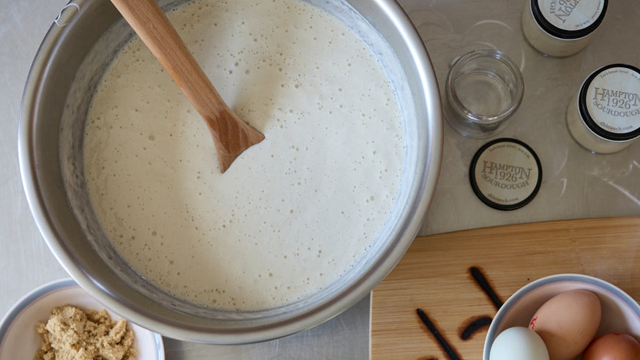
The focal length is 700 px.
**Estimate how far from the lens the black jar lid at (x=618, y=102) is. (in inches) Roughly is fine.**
22 in.

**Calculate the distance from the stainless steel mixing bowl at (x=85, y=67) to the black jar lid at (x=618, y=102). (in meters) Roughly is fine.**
0.42 m.

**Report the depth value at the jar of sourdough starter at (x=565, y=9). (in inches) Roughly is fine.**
23 in.

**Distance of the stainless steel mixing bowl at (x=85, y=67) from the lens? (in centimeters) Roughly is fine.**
52 cm.

